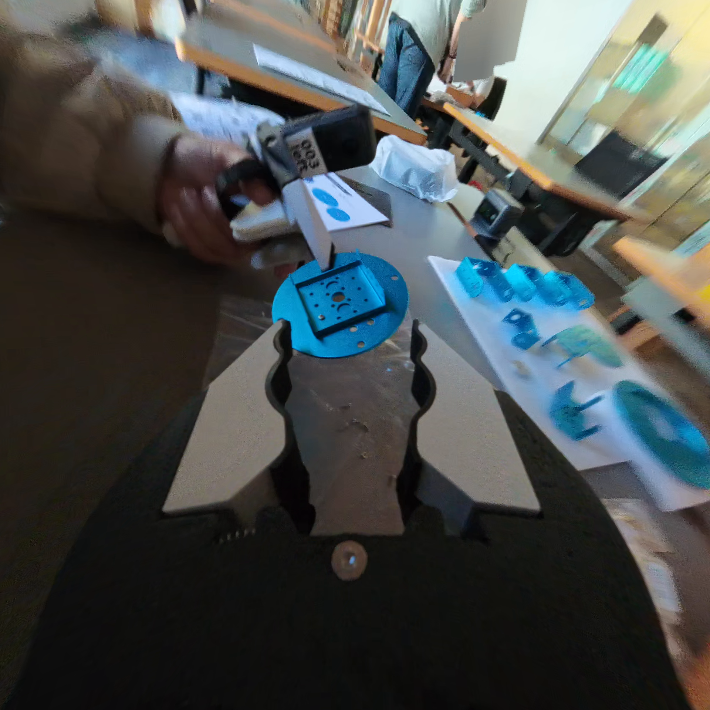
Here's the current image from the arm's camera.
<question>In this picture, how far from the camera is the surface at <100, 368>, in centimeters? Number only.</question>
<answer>18.8</answer>
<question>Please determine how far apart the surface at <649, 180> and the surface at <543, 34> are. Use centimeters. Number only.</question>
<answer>286.4</answer>
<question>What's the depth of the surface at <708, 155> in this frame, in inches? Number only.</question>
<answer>112.4</answer>
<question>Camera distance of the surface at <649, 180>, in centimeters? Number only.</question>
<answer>321.4</answer>
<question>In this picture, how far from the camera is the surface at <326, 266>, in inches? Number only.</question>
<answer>7.2</answer>
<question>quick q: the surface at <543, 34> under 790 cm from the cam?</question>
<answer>yes</answer>
